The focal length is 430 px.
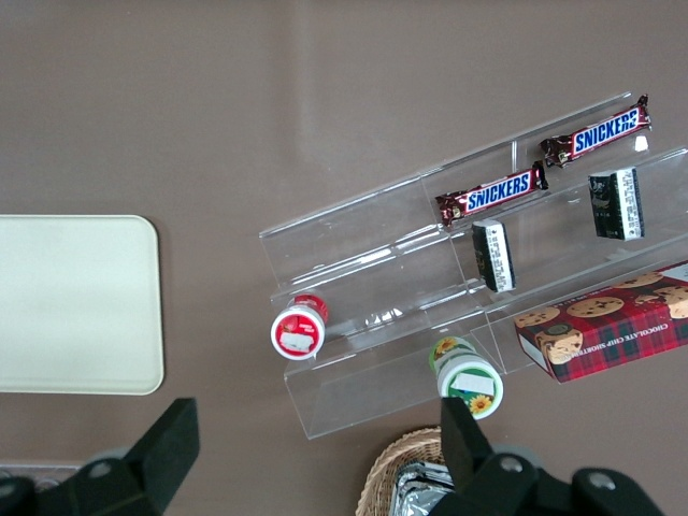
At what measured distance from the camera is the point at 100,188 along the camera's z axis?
1.927 feet

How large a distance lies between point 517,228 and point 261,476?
1.665 ft

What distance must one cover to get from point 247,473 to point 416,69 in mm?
613

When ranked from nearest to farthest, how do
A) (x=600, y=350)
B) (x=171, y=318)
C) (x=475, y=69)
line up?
1. (x=600, y=350)
2. (x=475, y=69)
3. (x=171, y=318)

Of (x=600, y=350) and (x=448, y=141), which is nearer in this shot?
(x=600, y=350)

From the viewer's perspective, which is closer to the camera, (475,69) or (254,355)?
(475,69)

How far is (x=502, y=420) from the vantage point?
59.9cm

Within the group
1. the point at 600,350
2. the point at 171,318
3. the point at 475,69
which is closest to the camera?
the point at 600,350

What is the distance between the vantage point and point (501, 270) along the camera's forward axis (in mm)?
436

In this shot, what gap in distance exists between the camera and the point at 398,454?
57.7cm

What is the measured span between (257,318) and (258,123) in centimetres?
26.7

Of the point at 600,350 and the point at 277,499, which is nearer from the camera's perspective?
the point at 600,350

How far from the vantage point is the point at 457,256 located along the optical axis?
57.9 centimetres

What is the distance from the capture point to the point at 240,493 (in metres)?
0.634

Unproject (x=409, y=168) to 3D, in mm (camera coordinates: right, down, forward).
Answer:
(77, -115, 565)

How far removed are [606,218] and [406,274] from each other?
243mm

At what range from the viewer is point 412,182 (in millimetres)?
564

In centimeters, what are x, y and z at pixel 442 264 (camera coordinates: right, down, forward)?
(12.5, 1.4, 58.2)

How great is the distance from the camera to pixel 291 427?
2.021 ft

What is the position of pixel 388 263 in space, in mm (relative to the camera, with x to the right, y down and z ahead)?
(51, 12, 580)

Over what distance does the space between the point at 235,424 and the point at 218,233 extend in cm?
27.6

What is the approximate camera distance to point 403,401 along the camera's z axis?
492 mm

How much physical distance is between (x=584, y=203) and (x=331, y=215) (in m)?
0.331
